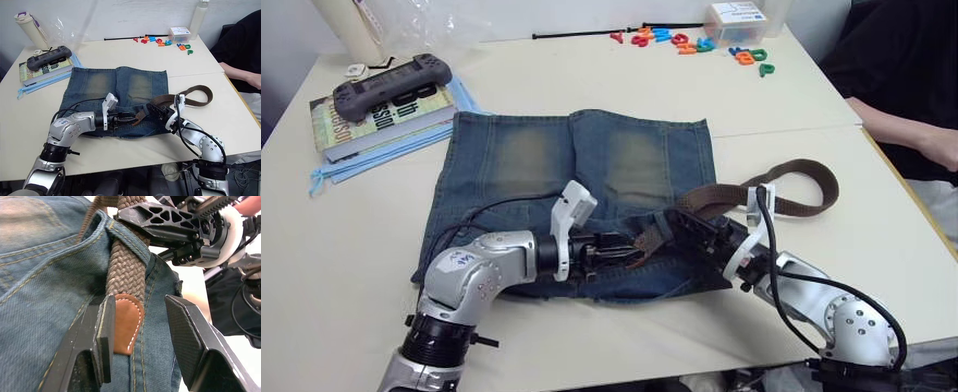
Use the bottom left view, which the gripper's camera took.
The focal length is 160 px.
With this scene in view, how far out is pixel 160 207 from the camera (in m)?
0.124

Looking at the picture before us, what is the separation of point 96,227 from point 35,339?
0.269 feet

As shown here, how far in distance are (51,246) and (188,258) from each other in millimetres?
121

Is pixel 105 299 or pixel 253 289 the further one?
pixel 253 289

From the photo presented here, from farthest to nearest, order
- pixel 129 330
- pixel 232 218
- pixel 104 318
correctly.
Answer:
1. pixel 232 218
2. pixel 129 330
3. pixel 104 318

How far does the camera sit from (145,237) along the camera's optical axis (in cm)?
12.6

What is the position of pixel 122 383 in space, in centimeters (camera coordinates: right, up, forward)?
(-0.4, -5.2, 9.3)

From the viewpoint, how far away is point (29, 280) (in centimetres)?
8.5

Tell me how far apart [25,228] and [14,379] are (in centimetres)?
10.8

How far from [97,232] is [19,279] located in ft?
0.181

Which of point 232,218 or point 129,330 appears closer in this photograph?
point 129,330

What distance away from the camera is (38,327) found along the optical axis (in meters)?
0.079

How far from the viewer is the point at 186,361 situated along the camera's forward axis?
69mm

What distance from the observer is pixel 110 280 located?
10.6cm

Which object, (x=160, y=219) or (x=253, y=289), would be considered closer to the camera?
(x=160, y=219)

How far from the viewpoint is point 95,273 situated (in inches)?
4.35

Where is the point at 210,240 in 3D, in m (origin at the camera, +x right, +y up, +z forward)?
(0.074, 0.049, 0.146)

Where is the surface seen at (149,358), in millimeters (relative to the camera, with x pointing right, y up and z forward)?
(13, -44, 110)

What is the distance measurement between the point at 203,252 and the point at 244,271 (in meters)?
0.144

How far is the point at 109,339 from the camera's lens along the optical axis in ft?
0.207

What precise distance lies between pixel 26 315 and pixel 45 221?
0.098 meters

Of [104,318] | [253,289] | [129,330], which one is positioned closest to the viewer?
[104,318]

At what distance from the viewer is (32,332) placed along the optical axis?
77 mm
